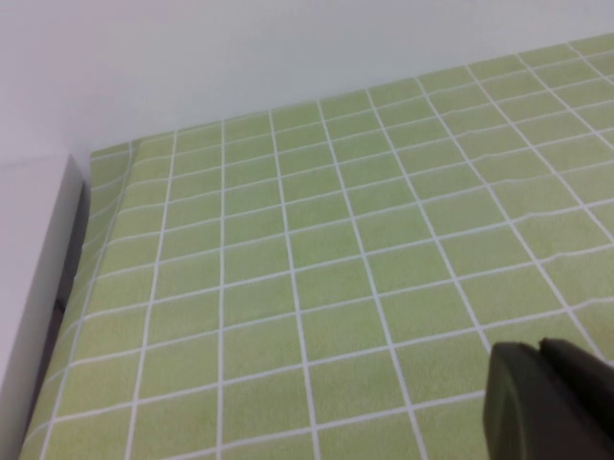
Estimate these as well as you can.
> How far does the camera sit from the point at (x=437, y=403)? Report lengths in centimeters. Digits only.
28
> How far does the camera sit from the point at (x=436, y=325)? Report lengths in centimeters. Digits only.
31
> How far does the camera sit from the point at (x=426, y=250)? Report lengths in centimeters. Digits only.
35
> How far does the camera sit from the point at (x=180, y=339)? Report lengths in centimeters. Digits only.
34
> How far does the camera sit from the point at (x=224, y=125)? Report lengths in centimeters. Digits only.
52
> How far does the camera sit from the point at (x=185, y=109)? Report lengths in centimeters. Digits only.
51
